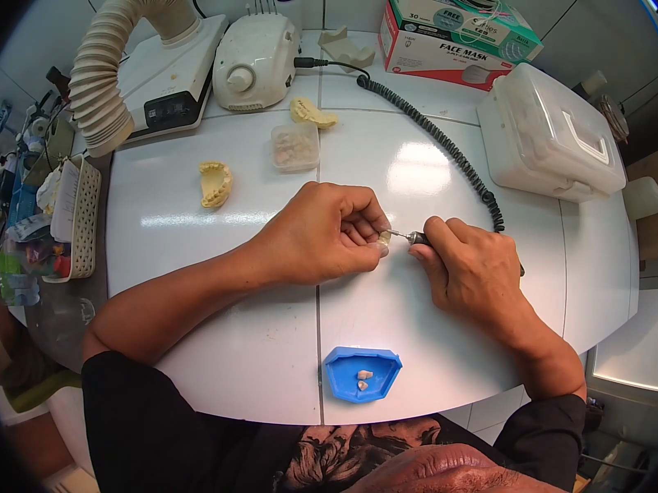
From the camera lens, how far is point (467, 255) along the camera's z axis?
0.669 feet

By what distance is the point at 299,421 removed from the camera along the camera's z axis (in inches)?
10.03

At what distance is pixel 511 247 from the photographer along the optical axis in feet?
0.698

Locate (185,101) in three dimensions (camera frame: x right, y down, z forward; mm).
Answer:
(-175, -171, 230)

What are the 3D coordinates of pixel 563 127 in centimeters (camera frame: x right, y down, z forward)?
(26.5, -13.4, 16.8)

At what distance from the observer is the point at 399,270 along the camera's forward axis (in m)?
0.274

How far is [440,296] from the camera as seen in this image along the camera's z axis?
0.233 meters

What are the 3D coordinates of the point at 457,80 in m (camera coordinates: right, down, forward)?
(0.198, -0.260, 0.295)

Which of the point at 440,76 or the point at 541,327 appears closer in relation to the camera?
the point at 541,327

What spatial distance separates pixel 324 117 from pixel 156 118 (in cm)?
22.2

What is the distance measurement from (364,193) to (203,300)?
0.572ft

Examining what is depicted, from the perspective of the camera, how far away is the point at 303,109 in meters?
0.275

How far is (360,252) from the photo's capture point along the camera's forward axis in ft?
0.729

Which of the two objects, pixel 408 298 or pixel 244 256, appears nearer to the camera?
pixel 244 256

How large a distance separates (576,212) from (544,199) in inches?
4.48

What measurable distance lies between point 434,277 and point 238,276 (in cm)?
18.4

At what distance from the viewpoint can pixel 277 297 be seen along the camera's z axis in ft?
0.877

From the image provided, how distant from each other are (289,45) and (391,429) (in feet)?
1.797

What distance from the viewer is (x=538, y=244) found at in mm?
305

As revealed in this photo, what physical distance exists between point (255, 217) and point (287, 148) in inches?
3.50
